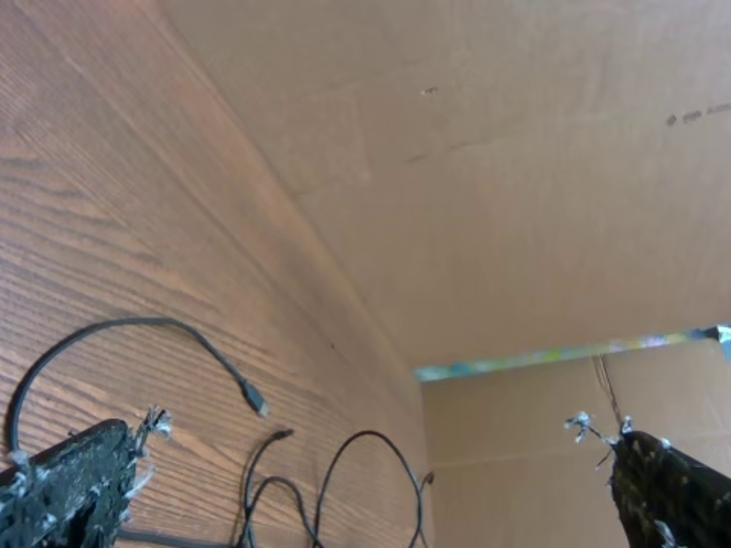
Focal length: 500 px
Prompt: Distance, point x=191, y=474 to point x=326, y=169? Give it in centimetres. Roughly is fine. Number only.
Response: 43

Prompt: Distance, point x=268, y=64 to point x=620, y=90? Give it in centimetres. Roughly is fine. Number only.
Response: 42

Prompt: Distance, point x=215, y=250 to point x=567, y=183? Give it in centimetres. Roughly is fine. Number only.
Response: 51

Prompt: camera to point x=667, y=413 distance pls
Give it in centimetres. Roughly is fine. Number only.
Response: 106

